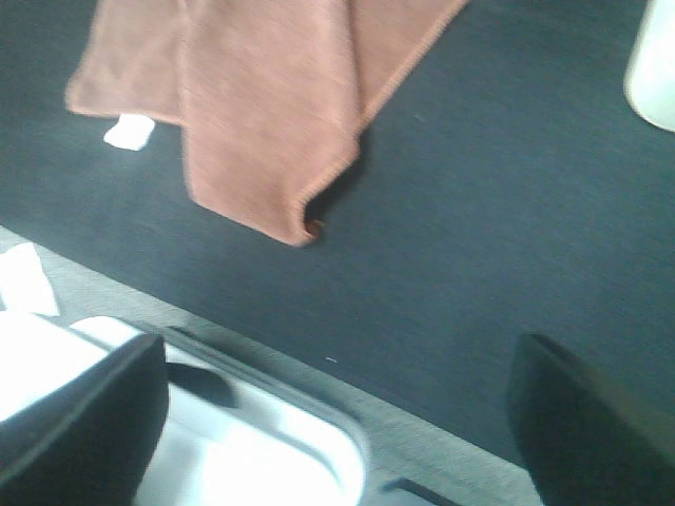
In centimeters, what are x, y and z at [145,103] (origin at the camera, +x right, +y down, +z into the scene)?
(-15.6, -10.7, 43.2)

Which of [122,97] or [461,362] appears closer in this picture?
[461,362]

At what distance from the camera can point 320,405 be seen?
1.208 feet

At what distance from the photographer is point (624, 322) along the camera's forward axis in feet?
1.120

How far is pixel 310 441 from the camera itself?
0.351 m

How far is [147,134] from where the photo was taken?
42.7 centimetres

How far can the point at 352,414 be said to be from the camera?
36.2 centimetres

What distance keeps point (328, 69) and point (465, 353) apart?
0.232m

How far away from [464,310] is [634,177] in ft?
0.473

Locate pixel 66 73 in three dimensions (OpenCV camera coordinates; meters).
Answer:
(-0.230, -0.137, 0.453)

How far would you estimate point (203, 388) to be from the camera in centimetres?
36.8

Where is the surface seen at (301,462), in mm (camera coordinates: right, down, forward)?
(-23, 145, 339)

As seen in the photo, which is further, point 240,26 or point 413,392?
point 240,26

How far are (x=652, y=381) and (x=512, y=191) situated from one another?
147 mm

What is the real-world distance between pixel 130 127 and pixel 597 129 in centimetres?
35.4

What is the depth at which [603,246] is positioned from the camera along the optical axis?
1.156 ft

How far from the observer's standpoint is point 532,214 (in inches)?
14.33

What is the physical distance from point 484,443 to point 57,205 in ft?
1.206

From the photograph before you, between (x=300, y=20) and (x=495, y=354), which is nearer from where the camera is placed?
(x=495, y=354)

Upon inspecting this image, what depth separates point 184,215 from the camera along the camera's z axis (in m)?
0.408

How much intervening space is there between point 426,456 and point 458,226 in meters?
0.156
